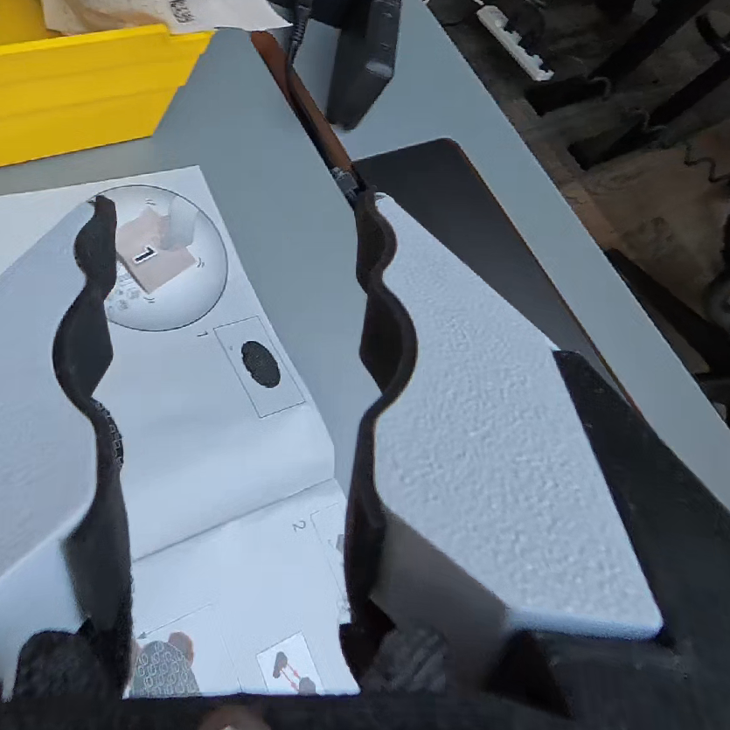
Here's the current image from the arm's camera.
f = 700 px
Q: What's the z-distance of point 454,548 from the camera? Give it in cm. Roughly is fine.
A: 7 cm.
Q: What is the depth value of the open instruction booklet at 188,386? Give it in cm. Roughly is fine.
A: 34 cm.
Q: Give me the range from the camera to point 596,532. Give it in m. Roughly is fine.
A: 0.08 m.
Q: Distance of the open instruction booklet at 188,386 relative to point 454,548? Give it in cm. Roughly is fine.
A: 28 cm.
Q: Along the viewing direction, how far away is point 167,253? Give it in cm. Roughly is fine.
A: 36 cm.
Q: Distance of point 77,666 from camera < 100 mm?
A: Yes.
